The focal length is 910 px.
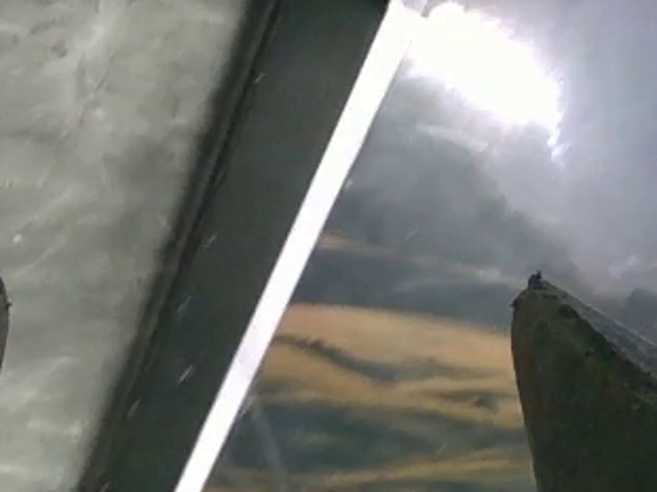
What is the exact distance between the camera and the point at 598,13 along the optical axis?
0.211 m

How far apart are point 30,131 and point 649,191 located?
0.523ft

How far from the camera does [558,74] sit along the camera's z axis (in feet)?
0.715

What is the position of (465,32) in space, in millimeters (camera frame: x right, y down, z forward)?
(31, -48, 205)

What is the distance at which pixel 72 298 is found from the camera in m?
0.229

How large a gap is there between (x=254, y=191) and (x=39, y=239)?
0.051 metres

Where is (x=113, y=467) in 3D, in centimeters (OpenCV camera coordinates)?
(-6.6, 6.8, 28.2)

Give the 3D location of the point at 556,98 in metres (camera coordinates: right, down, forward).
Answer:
(0.055, -0.036, 0.222)

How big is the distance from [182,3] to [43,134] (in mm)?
40

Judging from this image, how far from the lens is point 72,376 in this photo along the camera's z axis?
0.250 m

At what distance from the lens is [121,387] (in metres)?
0.267

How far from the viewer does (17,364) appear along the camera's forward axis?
0.234 m

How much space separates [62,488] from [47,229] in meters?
0.113

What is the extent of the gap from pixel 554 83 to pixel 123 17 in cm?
10.4

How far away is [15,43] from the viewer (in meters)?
0.170

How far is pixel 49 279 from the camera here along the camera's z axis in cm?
21.9

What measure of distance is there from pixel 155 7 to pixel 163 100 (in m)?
0.024

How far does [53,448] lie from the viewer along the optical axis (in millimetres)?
269
